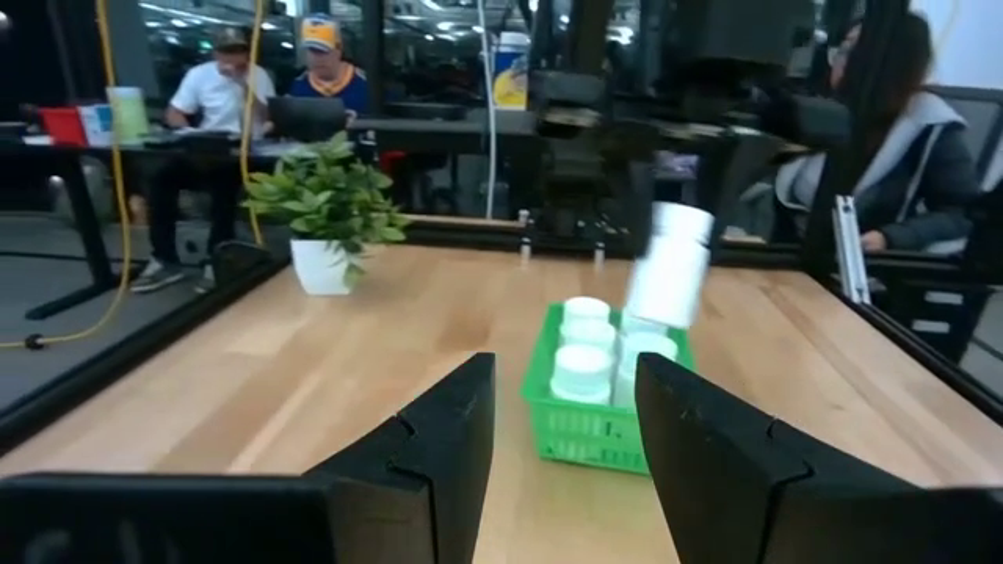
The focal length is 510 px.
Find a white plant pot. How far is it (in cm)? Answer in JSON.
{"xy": [322, 259], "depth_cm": 56.0}
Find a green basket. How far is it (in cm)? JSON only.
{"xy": [586, 436], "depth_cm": 32.6}
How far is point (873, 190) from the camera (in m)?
1.314
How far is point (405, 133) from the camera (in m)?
1.108
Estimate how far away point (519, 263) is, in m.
0.722
